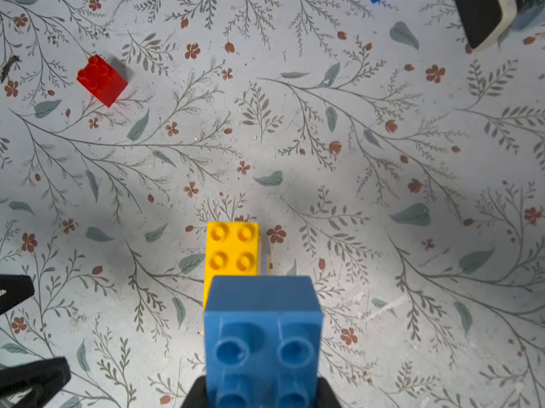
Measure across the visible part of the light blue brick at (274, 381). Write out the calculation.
Real size ≈ 2.9 cm
Opposite edges: (206, 381), (318, 381)
Apparent size = 318 − 206 = 112 px
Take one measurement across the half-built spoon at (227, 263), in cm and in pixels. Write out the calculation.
Real size ≈ 3.1 cm
Opposite edges: (205, 263), (261, 265)
Apparent size = √((261 − 205)² + (265 − 263)²) = 56 px
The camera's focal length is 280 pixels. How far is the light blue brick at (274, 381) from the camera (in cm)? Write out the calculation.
Depth = focal length × real size ÷ apparent size = 280 × 2.9 ÷ 112 = 7.2 cm
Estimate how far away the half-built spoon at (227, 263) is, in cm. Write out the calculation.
Depth = focal length × real size ÷ apparent size = 280 × 3.1 ÷ 56 = 15.5 cm
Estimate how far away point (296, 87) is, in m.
0.277
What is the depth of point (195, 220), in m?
0.273
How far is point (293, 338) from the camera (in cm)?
7.1
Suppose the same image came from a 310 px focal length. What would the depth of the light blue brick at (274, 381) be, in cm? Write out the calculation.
Depth = focal length × real size ÷ apparent size = 310 × 2.9 ÷ 112 = 8.0 cm
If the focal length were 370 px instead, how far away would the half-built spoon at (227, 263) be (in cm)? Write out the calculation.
Depth = focal length × real size ÷ apparent size = 370 × 3.1 ÷ 56 = 20.5 cm
